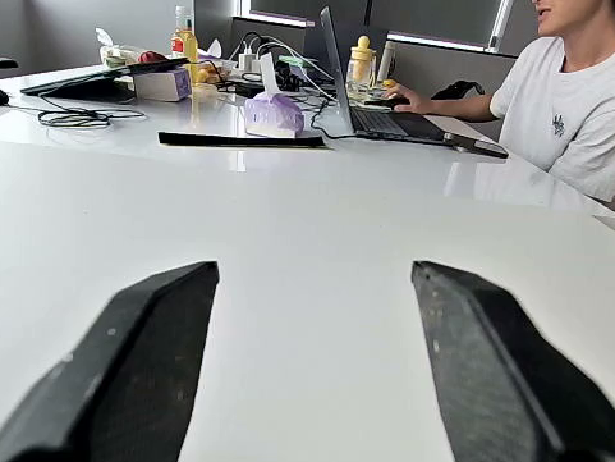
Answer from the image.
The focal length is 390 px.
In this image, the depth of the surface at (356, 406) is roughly 0.21 metres.
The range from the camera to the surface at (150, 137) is 0.61 metres.
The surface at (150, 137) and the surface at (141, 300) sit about 0.60 metres from each other.
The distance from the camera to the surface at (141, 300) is 0.07 metres.
